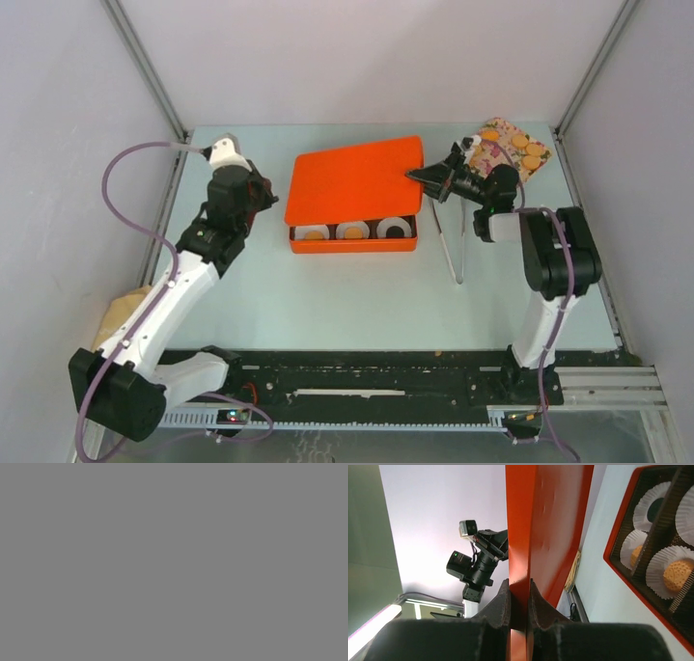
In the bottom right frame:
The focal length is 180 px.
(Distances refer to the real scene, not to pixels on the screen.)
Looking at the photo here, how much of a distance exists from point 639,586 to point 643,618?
3.09 inches

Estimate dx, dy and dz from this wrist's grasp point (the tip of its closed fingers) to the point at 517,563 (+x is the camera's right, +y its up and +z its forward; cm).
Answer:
(-0.1, 1.7, -4.8)

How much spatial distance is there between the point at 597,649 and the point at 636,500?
42.7cm

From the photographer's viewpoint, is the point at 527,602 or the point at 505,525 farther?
the point at 505,525

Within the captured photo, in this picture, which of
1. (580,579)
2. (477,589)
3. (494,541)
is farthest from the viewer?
(580,579)

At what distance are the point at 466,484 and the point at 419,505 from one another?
275mm

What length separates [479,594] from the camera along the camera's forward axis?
0.525 m

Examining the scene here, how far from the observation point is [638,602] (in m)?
0.352

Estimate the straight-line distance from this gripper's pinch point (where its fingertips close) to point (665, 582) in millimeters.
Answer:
264

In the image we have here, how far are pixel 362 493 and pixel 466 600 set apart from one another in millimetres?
1466

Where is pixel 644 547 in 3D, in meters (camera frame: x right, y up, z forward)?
(0.210, 0.026, 0.300)

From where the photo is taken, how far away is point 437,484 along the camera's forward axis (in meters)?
0.797

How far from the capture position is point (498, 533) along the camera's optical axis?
0.445 metres

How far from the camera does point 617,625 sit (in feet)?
0.110

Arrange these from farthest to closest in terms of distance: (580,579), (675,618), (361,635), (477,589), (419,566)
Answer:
(419,566)
(361,635)
(580,579)
(477,589)
(675,618)

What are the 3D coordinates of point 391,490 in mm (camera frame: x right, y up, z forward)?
(-636, 352, 844)

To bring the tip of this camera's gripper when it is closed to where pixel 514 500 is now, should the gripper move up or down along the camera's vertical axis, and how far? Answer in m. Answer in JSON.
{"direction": "up", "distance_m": 0.048}

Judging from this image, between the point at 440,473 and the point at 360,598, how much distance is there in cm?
179.3

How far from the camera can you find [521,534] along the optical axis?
0.094 metres

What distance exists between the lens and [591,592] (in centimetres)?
59.6

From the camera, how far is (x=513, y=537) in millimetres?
96

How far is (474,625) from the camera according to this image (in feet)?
0.109

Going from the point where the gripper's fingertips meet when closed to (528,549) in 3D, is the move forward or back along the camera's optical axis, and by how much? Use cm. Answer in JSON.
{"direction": "back", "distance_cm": 5.3}

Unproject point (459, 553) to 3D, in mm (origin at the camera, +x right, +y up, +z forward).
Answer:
(-171, 25, 477)

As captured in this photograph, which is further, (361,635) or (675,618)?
(361,635)

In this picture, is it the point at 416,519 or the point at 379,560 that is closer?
the point at 416,519

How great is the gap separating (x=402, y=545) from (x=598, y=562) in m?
1.000
